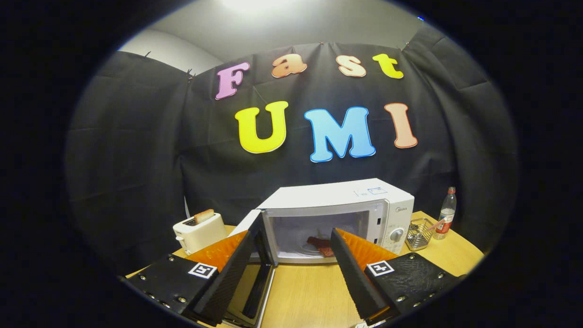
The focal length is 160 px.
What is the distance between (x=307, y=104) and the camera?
77.9 cm

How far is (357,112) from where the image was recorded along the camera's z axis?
726mm

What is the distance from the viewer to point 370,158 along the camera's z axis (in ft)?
2.345

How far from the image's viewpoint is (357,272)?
0.218 ft

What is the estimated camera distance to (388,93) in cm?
68.8

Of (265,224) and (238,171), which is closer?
(265,224)

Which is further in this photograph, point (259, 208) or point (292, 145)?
point (292, 145)

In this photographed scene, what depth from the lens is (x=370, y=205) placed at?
306 millimetres

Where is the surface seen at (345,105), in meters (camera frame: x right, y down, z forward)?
(0.285, -0.363, 0.740)

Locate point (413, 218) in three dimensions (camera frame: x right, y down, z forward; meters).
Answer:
(0.549, 0.272, 0.495)

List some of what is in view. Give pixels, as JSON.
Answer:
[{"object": "wooden table", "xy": [306, 293]}, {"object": "bottle", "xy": [446, 213]}]

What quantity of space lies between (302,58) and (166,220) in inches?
55.73

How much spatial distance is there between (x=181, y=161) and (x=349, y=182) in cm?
97.3

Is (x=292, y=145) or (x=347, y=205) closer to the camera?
(x=347, y=205)

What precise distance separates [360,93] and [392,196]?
0.707 meters

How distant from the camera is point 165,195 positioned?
0.664 metres

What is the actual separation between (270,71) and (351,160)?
2.606ft

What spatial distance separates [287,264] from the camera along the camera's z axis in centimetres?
37.7
